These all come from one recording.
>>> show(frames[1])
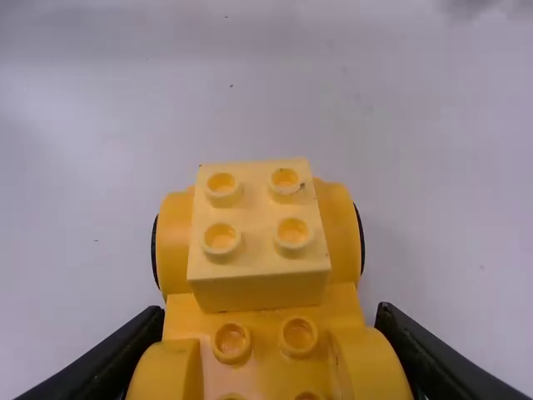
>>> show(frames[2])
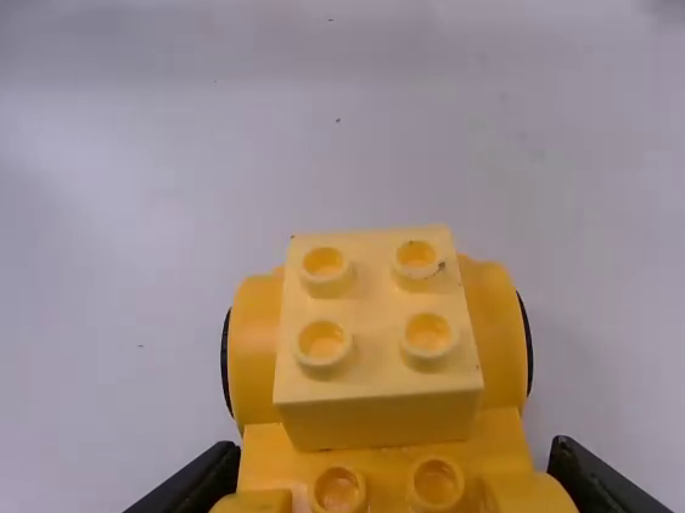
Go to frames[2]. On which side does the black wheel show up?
left
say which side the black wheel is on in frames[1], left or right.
left
